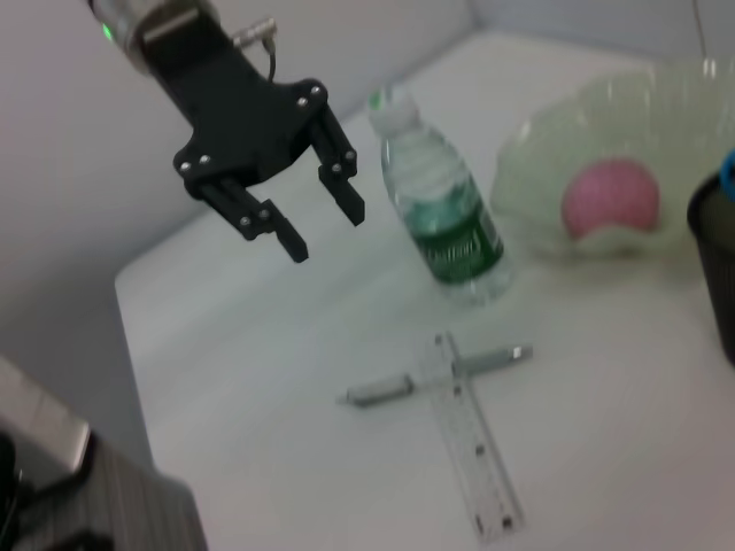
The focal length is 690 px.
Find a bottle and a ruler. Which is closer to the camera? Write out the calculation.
Bottle: pixel (430, 183), depth ≈ 47.2 cm
Ruler: pixel (490, 502), depth ≈ 40.2 cm
Depths: 40.2 < 47.2
Closer: ruler
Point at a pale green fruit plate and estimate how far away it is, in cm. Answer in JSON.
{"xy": [664, 117], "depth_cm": 56.6}
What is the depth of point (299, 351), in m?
0.588
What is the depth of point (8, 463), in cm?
141.0
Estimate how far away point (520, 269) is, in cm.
54.0
